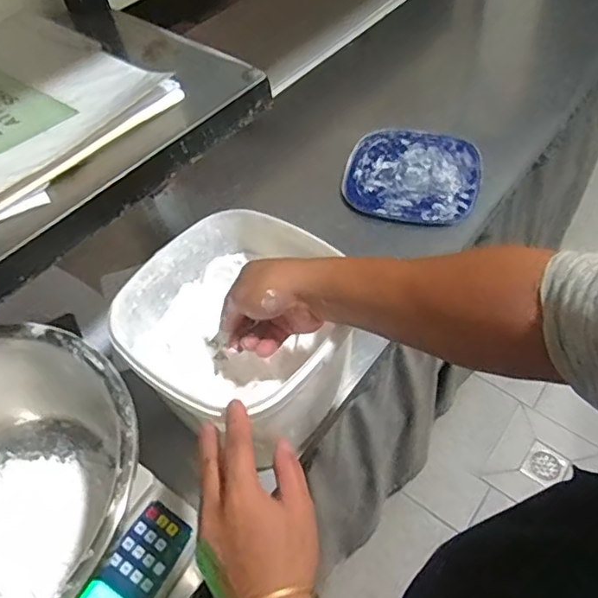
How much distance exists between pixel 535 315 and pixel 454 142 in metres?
0.603

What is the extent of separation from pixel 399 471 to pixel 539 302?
94.2cm

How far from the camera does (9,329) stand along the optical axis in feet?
1.816

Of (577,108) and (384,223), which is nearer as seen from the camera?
(384,223)

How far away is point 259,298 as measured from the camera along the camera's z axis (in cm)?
51.8

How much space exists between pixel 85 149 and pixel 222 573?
373 mm

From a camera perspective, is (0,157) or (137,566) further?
(137,566)

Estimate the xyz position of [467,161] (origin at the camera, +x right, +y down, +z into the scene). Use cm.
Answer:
(27.9, -22.8, 88.2)

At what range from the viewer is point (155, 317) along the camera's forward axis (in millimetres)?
638

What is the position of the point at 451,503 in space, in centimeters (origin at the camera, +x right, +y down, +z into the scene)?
(37.8, 49.7, 137.9)

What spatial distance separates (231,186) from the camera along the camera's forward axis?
939 millimetres

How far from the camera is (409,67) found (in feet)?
5.476

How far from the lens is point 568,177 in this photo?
4.267 feet

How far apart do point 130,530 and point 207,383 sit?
0.500 ft

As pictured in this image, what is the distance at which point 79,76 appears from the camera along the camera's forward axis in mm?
572

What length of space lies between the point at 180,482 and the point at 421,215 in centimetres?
49.3

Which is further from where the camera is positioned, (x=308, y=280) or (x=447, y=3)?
(x=447, y=3)

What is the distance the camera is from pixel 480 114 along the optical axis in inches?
67.53

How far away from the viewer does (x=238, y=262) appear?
0.686 meters

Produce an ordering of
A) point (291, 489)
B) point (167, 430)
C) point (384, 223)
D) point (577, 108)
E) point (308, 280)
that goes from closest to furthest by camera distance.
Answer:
point (291, 489) → point (308, 280) → point (167, 430) → point (384, 223) → point (577, 108)

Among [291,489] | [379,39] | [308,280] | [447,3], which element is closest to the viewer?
[291,489]

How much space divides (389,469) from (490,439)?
415 millimetres

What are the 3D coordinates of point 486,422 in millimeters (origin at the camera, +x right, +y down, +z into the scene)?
(495, 320, 1454)
